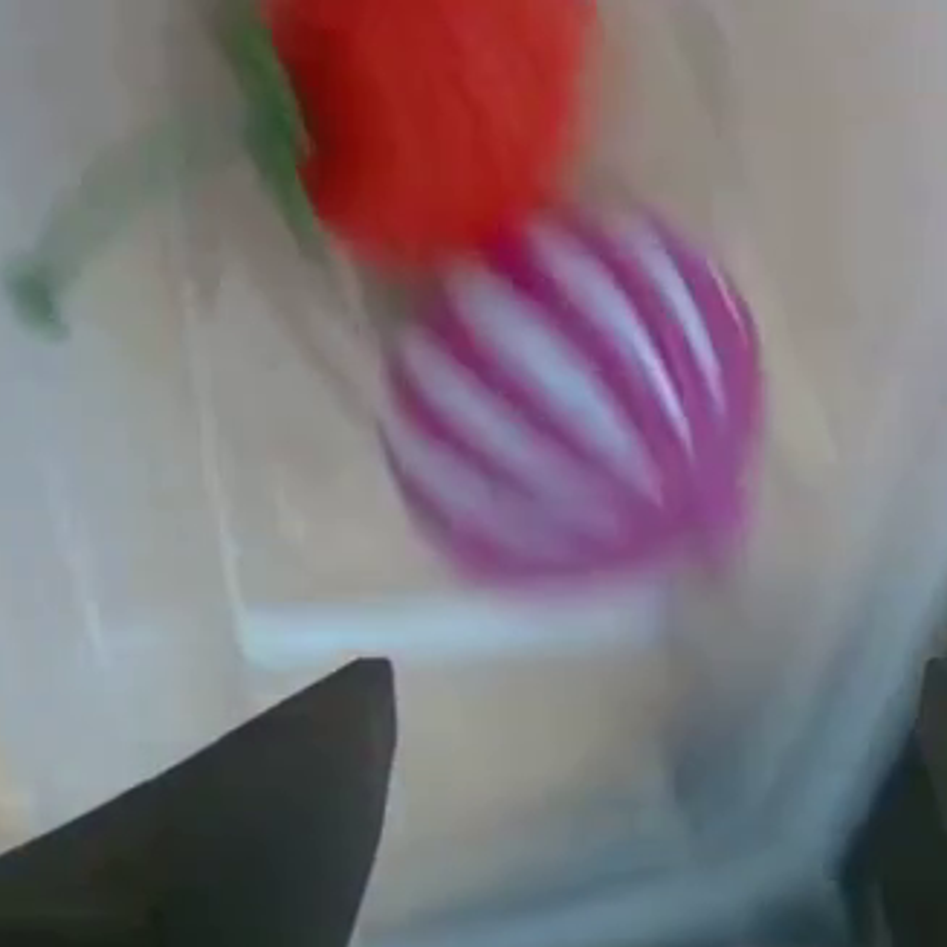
* **wrist-cam fingertip alignment to the purple-and-white striped ball at x=569, y=403 (cm; positive means left and up):** (1.2, 2.8)
* **range to the purple-and-white striped ball at x=569, y=403 (cm):** 12.1
